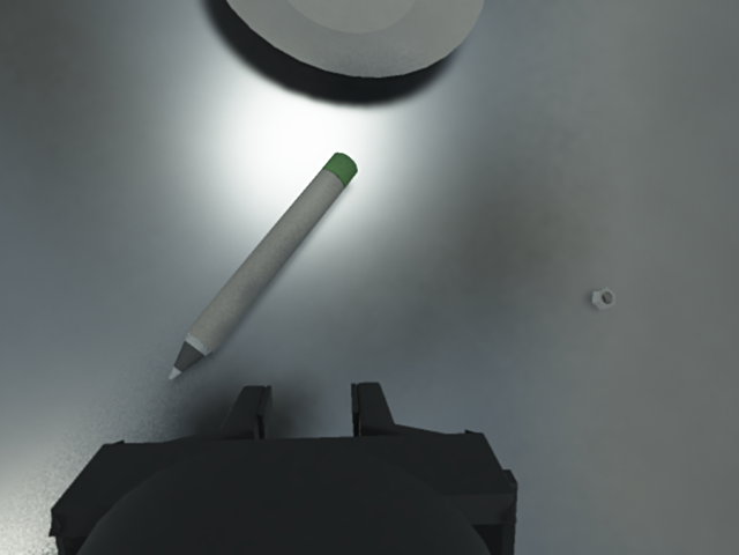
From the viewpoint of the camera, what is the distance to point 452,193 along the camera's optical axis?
27.1 centimetres

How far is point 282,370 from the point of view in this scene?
0.754 ft

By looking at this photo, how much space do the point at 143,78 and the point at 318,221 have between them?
0.104 metres

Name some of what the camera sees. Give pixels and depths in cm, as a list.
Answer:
- marker (265, 261): 22.2 cm
- nut (607, 295): 28.1 cm

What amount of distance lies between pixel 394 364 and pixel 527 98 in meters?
0.165

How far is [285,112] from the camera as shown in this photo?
25.4cm

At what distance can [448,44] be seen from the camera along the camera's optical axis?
26.7cm

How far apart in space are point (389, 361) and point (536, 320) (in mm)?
80

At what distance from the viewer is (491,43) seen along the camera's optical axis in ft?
0.971

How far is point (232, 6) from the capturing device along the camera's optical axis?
23.8 cm

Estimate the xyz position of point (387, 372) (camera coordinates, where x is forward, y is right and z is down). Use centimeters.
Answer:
(24.3, 0.8, 4.4)

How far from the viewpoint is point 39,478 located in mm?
196

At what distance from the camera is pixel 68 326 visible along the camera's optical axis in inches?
8.24

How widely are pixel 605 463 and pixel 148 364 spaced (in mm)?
220

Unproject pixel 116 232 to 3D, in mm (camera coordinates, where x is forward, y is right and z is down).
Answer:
(221, -109, -19)
